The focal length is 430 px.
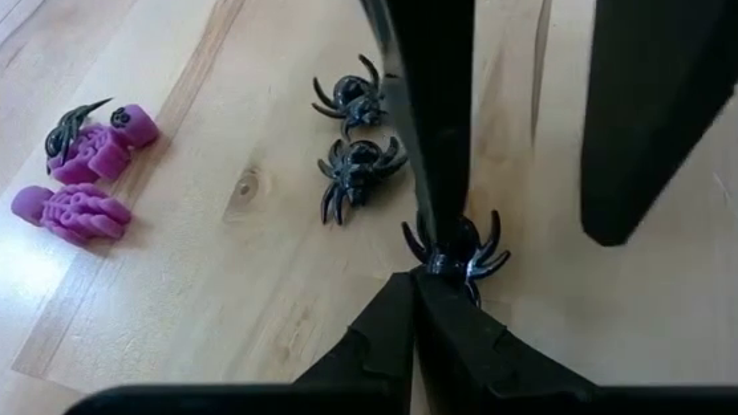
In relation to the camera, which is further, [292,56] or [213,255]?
[292,56]

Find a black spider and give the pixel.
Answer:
[455,255]

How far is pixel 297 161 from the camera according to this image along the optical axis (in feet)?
0.446

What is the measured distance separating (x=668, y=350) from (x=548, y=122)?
0.221ft

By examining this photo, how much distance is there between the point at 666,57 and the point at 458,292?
6.0cm

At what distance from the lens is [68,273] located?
0.132 m

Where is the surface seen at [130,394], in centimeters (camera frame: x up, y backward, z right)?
(-1.5, -3.5, -1.9)

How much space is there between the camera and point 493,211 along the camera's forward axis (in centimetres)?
11.6

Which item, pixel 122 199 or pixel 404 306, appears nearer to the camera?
pixel 404 306

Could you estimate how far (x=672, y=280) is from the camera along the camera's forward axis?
0.101m

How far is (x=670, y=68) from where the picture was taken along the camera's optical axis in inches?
2.93

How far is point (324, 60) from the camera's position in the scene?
0.153 m

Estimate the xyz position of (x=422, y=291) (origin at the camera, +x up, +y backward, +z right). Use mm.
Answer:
(-18, -94, 12)

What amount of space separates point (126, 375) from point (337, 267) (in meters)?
0.064

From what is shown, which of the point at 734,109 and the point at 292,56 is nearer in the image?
the point at 734,109

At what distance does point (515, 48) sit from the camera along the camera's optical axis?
5.54 inches

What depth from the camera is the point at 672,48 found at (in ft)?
0.245
